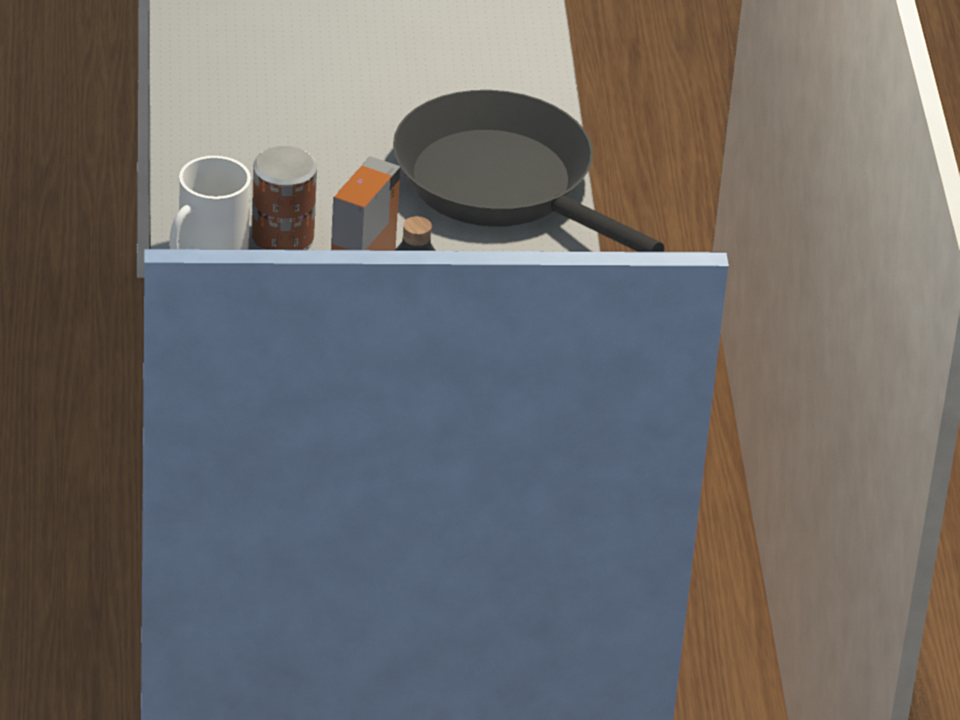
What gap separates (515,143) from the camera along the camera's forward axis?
16.356 feet

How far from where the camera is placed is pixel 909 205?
4.574 m

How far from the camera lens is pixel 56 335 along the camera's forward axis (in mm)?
5925

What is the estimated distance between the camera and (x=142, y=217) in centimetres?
597.0

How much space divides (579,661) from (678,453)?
291 mm

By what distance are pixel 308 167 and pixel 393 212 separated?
0.422ft

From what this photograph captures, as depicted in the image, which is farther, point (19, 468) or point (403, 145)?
point (19, 468)

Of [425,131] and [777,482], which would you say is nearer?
[425,131]

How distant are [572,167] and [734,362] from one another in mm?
1004

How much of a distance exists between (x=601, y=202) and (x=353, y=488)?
7.453ft

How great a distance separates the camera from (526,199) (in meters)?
4.899

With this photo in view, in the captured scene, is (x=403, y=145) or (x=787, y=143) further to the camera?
(x=787, y=143)

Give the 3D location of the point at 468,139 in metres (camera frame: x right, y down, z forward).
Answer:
(-0.014, -0.268, 4.986)

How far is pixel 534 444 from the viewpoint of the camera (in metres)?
4.006

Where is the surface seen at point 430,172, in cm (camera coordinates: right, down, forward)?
(-5.9, -22.5, 493.0)

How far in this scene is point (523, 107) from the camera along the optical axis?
16.387ft

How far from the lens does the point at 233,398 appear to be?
3.945m
